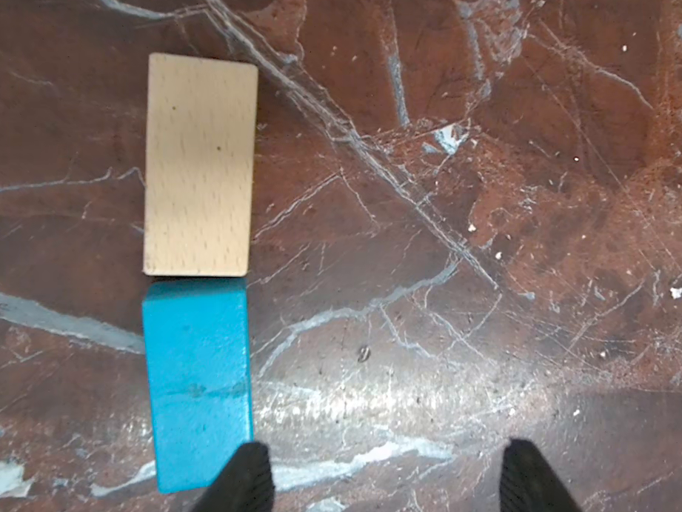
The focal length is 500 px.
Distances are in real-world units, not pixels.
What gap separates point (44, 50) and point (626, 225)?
0.693ft

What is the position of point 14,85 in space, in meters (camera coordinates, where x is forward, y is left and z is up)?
(0.147, 0.092, 0.046)

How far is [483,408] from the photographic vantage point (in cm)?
20.3

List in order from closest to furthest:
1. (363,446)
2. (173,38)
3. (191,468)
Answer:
(173,38)
(191,468)
(363,446)

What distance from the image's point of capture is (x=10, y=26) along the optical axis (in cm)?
14.2

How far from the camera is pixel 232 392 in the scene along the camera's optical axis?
16.6 cm

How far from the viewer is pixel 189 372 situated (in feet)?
0.53

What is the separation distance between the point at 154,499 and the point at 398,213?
12.3 centimetres

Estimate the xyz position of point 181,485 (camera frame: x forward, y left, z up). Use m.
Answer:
(0.171, 0.049, -0.065)

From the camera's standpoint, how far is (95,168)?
0.511 ft

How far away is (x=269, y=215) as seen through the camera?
0.552 ft

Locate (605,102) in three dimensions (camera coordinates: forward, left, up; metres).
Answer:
(0.178, -0.102, 0.055)

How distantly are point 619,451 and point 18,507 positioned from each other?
0.748ft

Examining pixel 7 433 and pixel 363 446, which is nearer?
pixel 7 433

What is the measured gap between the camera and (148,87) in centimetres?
15.2

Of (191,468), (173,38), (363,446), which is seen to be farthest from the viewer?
(363,446)

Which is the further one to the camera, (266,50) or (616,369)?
(616,369)

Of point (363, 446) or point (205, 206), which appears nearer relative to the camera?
point (205, 206)

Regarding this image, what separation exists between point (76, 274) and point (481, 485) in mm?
168

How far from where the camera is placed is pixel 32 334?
0.17 metres

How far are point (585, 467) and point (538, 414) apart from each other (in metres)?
0.04

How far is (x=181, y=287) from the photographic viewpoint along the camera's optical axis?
15.8 centimetres

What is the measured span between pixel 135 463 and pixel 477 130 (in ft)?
0.52
